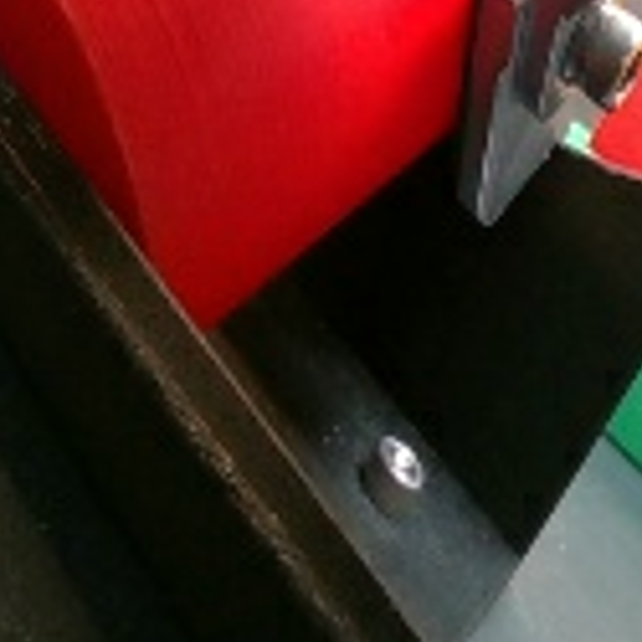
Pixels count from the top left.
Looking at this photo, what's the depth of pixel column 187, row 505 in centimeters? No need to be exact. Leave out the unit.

8

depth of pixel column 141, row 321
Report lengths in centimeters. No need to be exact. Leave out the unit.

8

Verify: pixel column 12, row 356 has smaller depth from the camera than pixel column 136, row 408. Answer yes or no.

no

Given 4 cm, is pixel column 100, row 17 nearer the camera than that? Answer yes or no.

no

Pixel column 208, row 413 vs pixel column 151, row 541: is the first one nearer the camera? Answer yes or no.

yes

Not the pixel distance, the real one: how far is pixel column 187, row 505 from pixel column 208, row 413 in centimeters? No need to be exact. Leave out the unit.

1

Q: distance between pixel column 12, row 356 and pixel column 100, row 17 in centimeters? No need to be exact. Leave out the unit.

5

